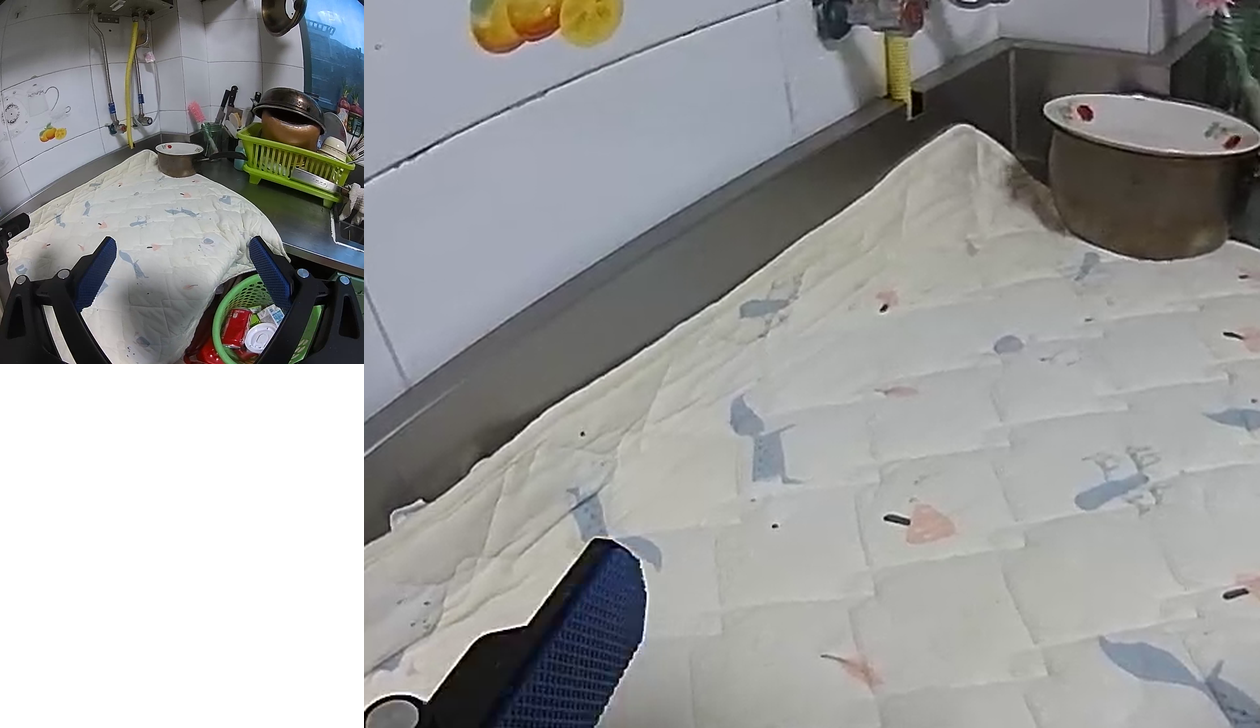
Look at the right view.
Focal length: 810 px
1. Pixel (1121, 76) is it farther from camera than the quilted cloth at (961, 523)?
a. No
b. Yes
b
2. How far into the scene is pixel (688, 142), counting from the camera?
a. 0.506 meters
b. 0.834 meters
a
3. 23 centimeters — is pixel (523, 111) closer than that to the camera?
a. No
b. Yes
a
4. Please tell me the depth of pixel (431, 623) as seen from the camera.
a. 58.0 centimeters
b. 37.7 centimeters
b
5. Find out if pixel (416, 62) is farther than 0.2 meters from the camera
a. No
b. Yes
b
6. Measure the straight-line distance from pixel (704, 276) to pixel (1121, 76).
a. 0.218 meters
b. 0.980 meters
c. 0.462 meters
c
